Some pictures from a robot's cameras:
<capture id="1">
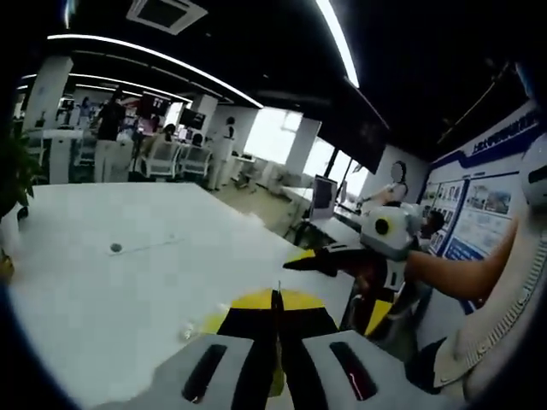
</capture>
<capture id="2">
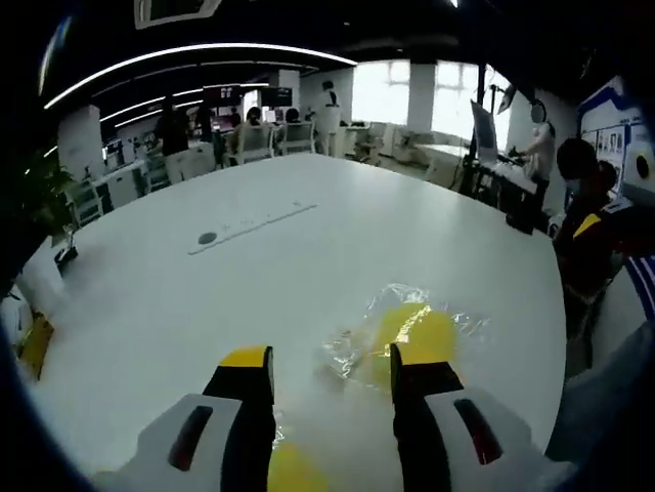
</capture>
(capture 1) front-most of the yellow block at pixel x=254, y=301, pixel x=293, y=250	the yellow block at pixel x=254, y=301
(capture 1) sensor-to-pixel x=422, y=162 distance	11 ft
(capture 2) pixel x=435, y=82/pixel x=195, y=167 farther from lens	pixel x=435, y=82
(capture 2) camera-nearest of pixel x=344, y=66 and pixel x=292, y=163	pixel x=292, y=163
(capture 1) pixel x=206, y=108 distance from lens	19 ft
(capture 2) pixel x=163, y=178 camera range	7 ft
